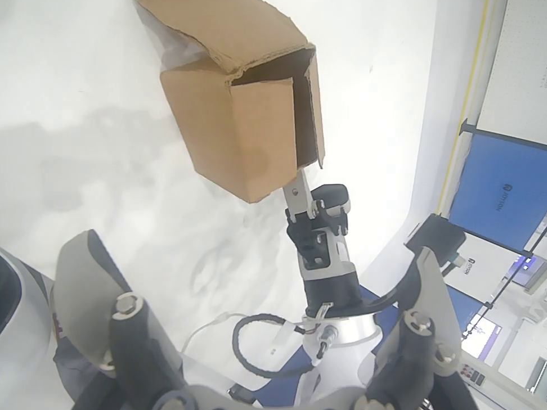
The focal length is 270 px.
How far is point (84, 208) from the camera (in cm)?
19.4
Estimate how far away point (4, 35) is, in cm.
12.6
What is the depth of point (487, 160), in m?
2.835
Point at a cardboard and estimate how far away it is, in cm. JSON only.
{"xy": [246, 105], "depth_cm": 15.4}
